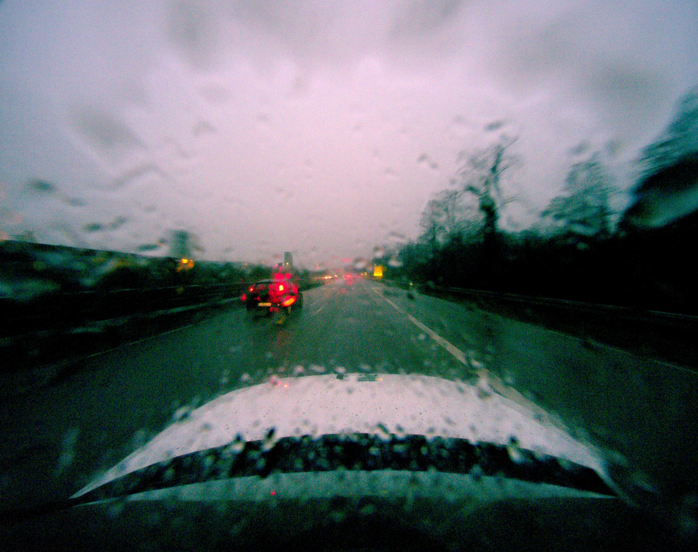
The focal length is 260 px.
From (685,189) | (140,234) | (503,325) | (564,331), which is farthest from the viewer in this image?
(685,189)

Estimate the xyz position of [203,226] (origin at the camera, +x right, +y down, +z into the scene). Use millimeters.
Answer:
(-5972, -1895, 10393)

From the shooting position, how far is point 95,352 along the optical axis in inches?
209

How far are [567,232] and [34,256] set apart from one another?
7989cm

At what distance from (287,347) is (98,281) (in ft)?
81.2

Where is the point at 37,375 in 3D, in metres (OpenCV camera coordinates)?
(-5.17, 1.62, 4.27)

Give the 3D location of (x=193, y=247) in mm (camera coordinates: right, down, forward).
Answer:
(-6265, -1038, 10204)

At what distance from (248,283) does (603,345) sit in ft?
31.6

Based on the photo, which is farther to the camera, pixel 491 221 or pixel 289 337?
pixel 491 221

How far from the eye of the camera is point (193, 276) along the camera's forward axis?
34.0 ft

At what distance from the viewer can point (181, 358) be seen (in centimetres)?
490

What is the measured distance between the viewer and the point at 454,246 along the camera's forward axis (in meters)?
47.8

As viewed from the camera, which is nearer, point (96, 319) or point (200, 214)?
point (96, 319)

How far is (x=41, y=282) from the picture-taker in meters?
17.1

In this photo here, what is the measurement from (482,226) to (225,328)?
28049mm

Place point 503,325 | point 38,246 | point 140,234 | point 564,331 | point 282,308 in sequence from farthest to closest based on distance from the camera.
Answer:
point 38,246 → point 140,234 → point 282,308 → point 503,325 → point 564,331

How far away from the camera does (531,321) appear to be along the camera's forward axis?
27.9 feet

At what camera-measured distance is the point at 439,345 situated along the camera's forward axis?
5.93m

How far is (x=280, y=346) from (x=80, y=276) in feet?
79.2

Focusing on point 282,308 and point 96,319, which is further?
point 282,308

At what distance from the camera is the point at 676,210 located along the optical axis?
3362 cm

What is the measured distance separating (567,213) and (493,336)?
181 ft

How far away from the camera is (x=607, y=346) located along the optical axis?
221 inches
